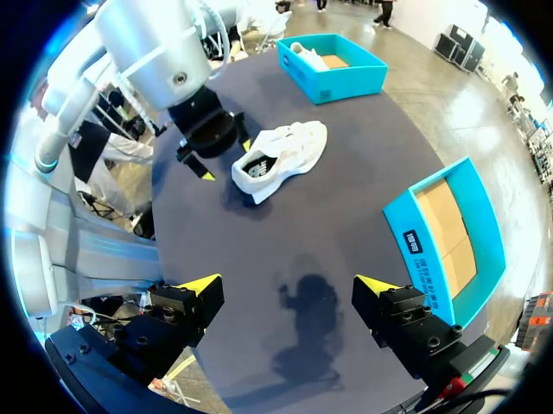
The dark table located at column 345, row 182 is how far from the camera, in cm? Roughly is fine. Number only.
46
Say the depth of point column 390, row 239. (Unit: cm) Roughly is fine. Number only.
41
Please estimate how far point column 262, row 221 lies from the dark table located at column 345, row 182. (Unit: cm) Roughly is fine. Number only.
24
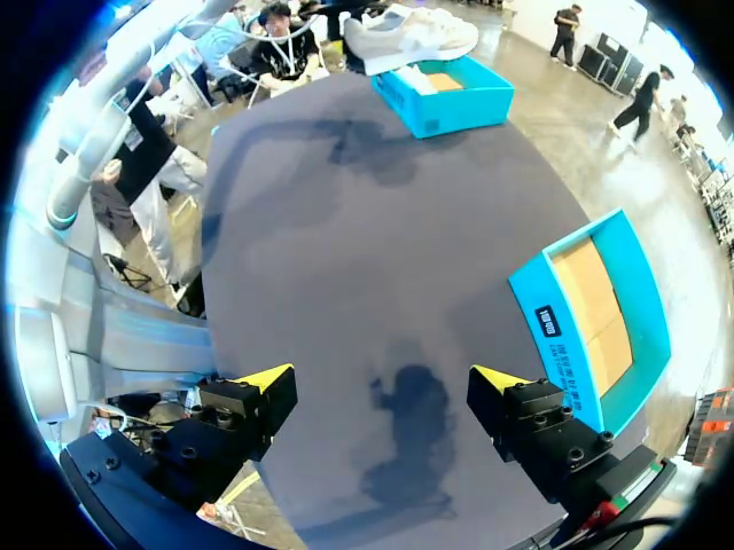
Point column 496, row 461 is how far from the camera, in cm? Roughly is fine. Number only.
33
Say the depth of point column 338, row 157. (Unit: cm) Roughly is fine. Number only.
55
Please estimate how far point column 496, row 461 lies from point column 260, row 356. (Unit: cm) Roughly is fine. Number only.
51
